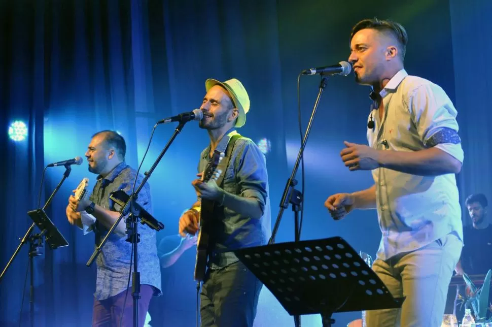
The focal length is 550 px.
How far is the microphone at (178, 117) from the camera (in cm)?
340.2
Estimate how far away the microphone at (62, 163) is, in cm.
477.0
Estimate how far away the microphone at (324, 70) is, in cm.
275.0
